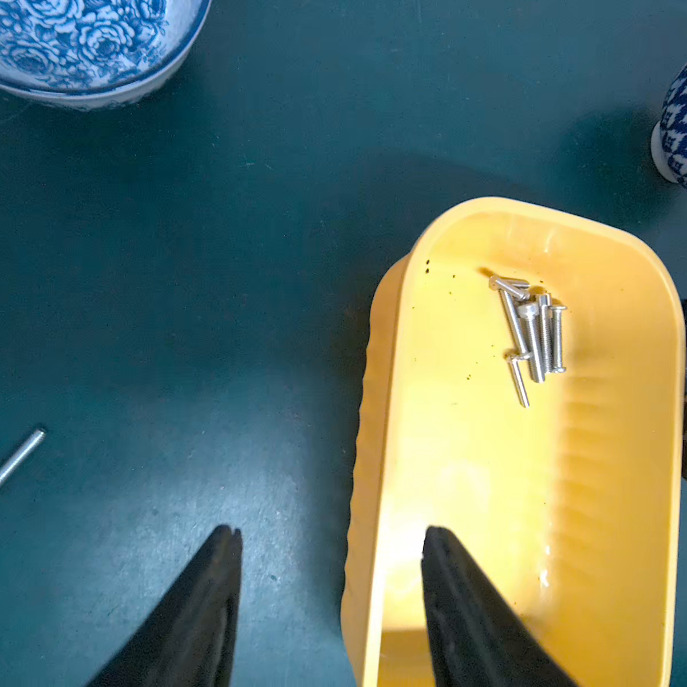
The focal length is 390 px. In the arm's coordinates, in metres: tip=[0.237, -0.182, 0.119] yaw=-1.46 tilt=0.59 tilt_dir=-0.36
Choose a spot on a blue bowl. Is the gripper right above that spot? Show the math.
Blue bowl: pixel (69, 53)
Where the gripper would land: (273, 449)
Gap right in the image ≈ -0.083 m
Gap up in the image ≈ 0.154 m
Image right, in the arm's axes = (cos(yaw), sin(yaw)) = (cos(-1.46), sin(-1.46)) = (0.111, -0.994)
Image up, in the arm's axes = (-sin(yaw), cos(yaw)) = (0.994, 0.111)
Move = gap right × image right + gap up × image up = -0.083 × (0.111, -0.994) + 0.154 × (0.994, 0.111) = (0.144, 0.100) m
Target = tip + move = (0.237, -0.182) + (0.144, 0.100) = (0.381, -0.082) m
Length of the move = √(0.144² + 0.100²) = 0.175 m
Lined up (within 0.02 m)? 0.175 ≥ 0.02, so no
